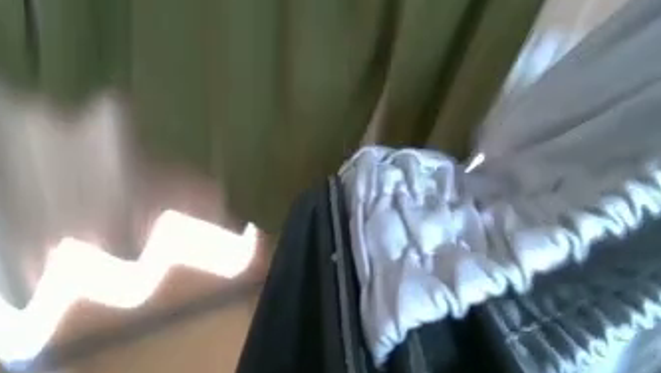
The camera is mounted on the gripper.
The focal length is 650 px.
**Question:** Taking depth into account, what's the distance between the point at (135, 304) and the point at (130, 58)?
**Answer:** As the crow flies, the point at (135, 304) to the point at (130, 58) is 53.2 centimeters.

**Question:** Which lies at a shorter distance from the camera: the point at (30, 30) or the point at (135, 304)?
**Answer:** Depth-wise, of the point at (30, 30) and the point at (135, 304), the nearer is the point at (30, 30).

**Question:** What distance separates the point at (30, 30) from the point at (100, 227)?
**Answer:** The point at (30, 30) and the point at (100, 227) are 38.1 centimeters apart.

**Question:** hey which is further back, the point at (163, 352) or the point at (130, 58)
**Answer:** In this photo, of the point at (163, 352) and the point at (130, 58), the more distant one is the point at (163, 352).

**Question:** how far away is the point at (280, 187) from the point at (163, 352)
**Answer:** A string stretched from the point at (163, 352) to the point at (280, 187) would measure 50.4 centimeters.

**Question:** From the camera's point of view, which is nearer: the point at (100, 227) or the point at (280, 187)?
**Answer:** Looking at the point at (100, 227) and the point at (280, 187), what sits nearer the lens is the point at (280, 187).

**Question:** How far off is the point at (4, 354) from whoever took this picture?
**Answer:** The point at (4, 354) sits 93.0 centimeters from the camera.

